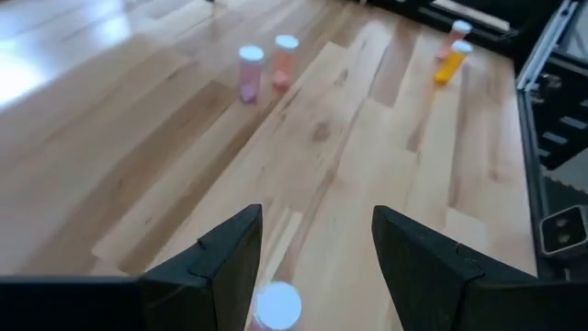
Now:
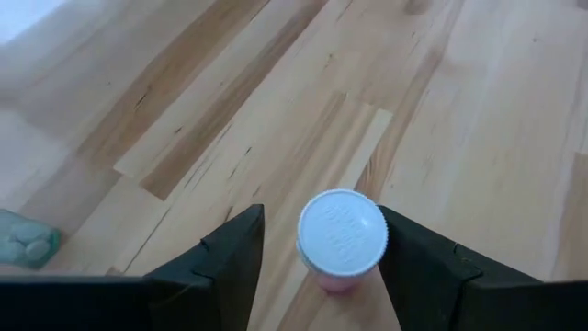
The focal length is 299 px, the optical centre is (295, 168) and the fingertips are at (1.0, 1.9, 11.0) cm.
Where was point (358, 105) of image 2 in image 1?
[281, 207]
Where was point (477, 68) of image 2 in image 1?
[355, 185]
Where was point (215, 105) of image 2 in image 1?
[177, 201]
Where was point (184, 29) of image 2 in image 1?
[150, 132]
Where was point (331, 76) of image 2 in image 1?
[263, 184]
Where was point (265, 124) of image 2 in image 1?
[215, 220]
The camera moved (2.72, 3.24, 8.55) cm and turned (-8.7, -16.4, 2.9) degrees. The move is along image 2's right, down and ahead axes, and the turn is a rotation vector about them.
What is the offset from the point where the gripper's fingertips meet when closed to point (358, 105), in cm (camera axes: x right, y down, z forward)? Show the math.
Same point in image 1: (281, 207)
Lens distortion: small
Without the rotation = (281, 207) rotated by (8.7, 16.4, -2.9) degrees = (369, 160)
Shift in y = 160 - 105 = 55 px
Pixels from centre = 160 - 168 = -8 px
Depth = (focal length * move down - pixels from centre * move ahead) / shift = (299 * 3.24 - (-8) * 8.55) / 55 = (968.76 - (-68.4)) / 55 = 1037.16 / 55 = 18.9 cm
Right of the camera = (x - centre x) * depth / focal length = (358 - 295) * 18.9 / 299 = 4.0 cm
Down from the camera = (y - centre y) * depth / focal length = (105 - 168) * 18.9 / 299 = -4.0 cm
From the fingertips = (right, down, depth) - fingertips = (4.0, -4.0, 18.9) - (1.0, 1.9, 11.0) = (3.0, -5.9, 7.9) cm
Between the fingers? no
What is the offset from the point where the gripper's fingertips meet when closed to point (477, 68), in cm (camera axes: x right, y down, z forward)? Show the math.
Same point in image 1: (355, 185)
Lens distortion: small
Without the rotation = (355, 185) rotated by (8.7, 16.4, -2.9) degrees = (453, 133)
Shift in y = 133 - 68 = 65 px
Pixels from centre = 133 - 168 = -35 px
Depth = (focal length * move down - pixels from centre * move ahead) / shift = (299 * 3.24 - (-35) * 8.55) / 65 = (968.76 - (-299.25)) / 65 = 1268.01 / 65 = 19.5 cm
Right of the camera ~ 12.0 cm
Down from the camera ~ -6.6 cm
From the fingertips = (right, down, depth) - fingertips = (12.0, -6.6, 19.5) - (1.0, 1.9, 11.0) = (11.0, -8.5, 8.5) cm
Between the fingers? no
